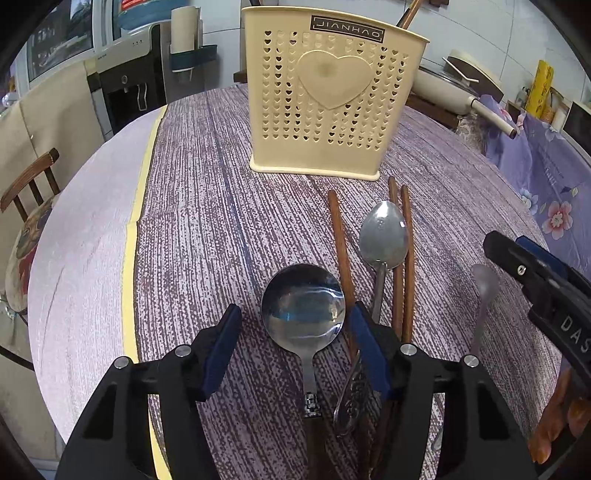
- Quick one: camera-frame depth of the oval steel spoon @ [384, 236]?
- about 5.9 inches
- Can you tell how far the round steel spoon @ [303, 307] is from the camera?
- about 4.4 inches
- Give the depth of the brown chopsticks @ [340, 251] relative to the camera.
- about 6.0 inches
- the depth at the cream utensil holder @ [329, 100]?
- about 5.8 inches
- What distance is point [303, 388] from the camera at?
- about 4.0 inches
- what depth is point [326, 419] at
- about 3.6 inches
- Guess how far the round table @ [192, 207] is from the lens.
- about 6.7 inches
